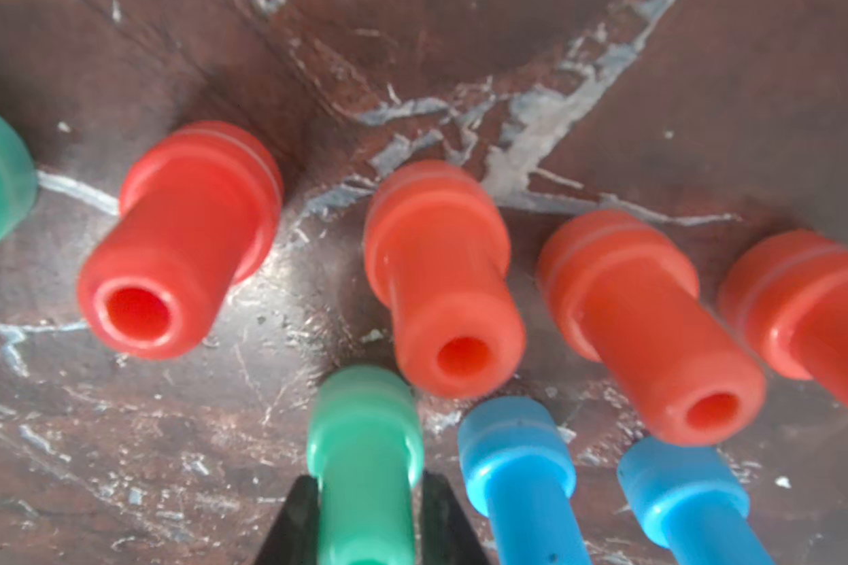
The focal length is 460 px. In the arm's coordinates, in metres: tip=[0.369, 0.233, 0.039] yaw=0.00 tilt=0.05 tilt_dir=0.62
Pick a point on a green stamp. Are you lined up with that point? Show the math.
Green stamp: at (366, 493)
Going straight down, the gripper lands at: (371, 497)
Offset right in the picture ≈ -0.001 m
Offset up in the picture ≈ 0.009 m
Picture right, in the arm's axes = (cos(yaw), sin(yaw)) = (cos(0.00), sin(0.00)) = (1.000, 0.000)
Picture up, in the arm's axes = (-sin(yaw), cos(yaw)) = (0.000, 1.000)
Move = offset right × picture right + offset up × picture up = -0.001 × (1.000, 0.000) + 0.009 × (0.000, 1.000) = (-0.001, 0.009) m
Target = tip + move = (0.369, 0.233) + (-0.001, 0.009) = (0.368, 0.242) m
Length of the move = √((-0.001)² + 0.009²) = 0.009 m
Lined up (within 0.02 m)? 0.009 < 0.02, so yes
